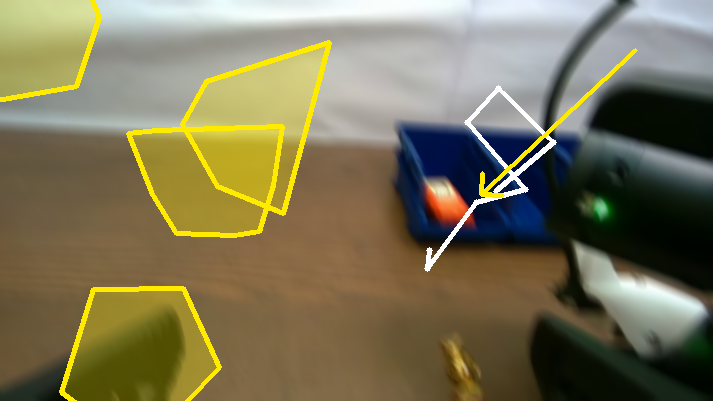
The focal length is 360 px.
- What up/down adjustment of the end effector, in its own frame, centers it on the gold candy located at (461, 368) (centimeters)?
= 15.3 down
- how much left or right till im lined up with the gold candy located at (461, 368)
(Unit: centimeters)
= 7.5 to the right
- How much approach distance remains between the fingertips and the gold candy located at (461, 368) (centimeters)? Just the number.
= 11.5
